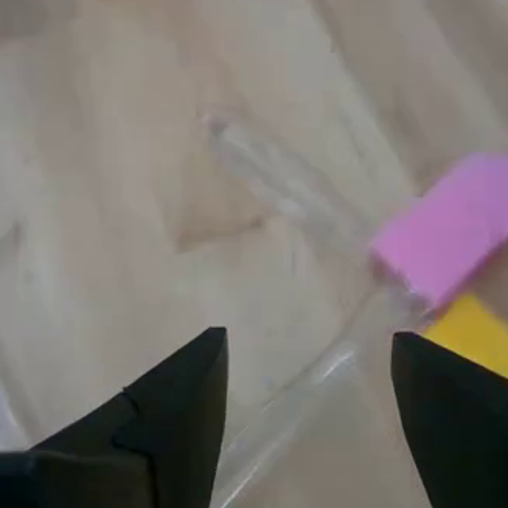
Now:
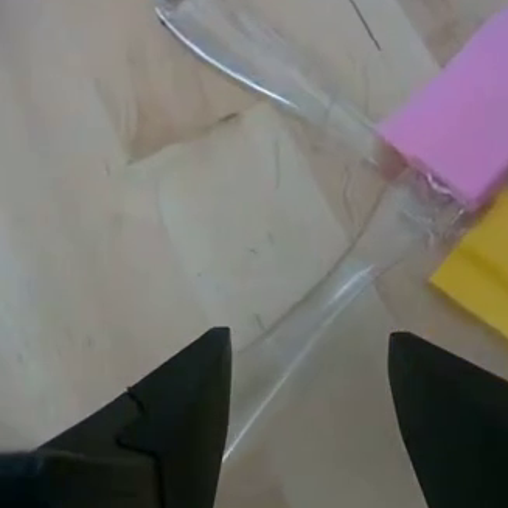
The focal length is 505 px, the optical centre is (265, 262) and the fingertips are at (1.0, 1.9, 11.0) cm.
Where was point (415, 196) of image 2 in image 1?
[395, 294]
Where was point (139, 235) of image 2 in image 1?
[180, 310]
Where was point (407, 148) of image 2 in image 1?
[391, 258]
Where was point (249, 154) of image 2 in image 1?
[270, 253]
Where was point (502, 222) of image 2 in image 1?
[459, 319]
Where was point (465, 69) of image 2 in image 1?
[437, 200]
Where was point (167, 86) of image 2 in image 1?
[211, 195]
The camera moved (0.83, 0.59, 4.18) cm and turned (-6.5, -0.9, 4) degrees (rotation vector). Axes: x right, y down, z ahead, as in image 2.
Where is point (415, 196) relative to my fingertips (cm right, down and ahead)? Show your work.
In image 1: (395, 294)
Lens distortion: small
With the camera's turn undone = (395, 294) rotated by (6.5, 0.9, -4) degrees = (403, 227)
Disparity in y = 227 - 196 = 31 px
Pixels from centre = 227 - 262 = -35 px
Depth = (focal length * move down - pixels from centre * move ahead) / disparity = (505 * 0.59 - (-35) * 4.18) / 31 = (297.95 - (-146.3)) / 31 = 444.25 / 31 = 14.3 cm
Right of the camera = (x - centre x) * depth / focal length = (415 - 265) * 14.3 / 505 = 4.2 cm
Down from the camera = (y - centre y) * depth / focal length = (196 - 262) * 14.3 / 505 = -1.9 cm
From the fingertips = (right, down, depth) - fingertips = (4.2, -1.9, 14.3) - (1.0, 1.9, 11.0) = (3.2, -3.8, 3.3) cm
Would the fingertips close on that exact spot? no
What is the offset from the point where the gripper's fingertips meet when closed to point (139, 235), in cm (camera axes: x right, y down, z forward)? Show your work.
In image 1: (180, 310)
Lens distortion: small
With the camera's turn undone = (180, 310) rotated by (6.5, 0.9, -4) degrees = (190, 258)
Disparity in x = 190 - 139 = 51 px
Pixels from centre = 190 - 265 = -75 px
Depth = (focal length * move right - pixels from centre * move ahead) / disparity = (505 * 0.83 - (-75) * 4.18) / 51 = (419.15 - (-313.5)) / 51 = 732.65 / 51 = 14.4 cm
Right of the camera = (x - centre x) * depth / focal length = (139 - 265) * 14.4 / 505 = -3.6 cm
Down from the camera = (y - centre y) * depth / focal length = (235 - 262) * 14.4 / 505 = -0.8 cm
From the fingertips = (right, down, depth) - fingertips = (-3.6, -0.8, 14.4) - (1.0, 1.9, 11.0) = (-4.6, -2.7, 3.4) cm
Would the fingertips close on that exact spot? no
